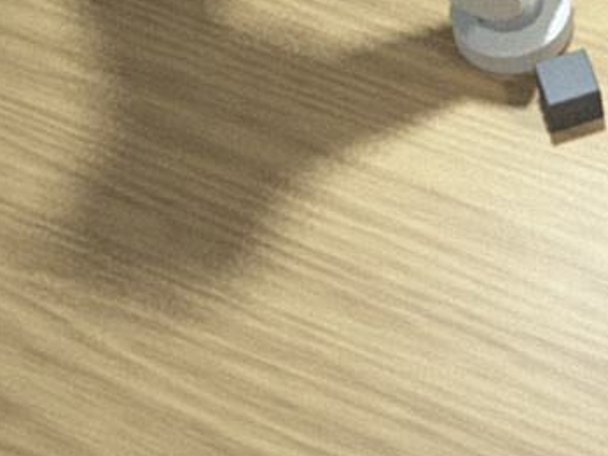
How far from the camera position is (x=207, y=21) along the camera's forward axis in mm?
1562

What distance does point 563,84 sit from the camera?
1388mm

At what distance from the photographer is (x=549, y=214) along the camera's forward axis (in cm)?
138.8

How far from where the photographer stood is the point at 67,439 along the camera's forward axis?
4.583 feet
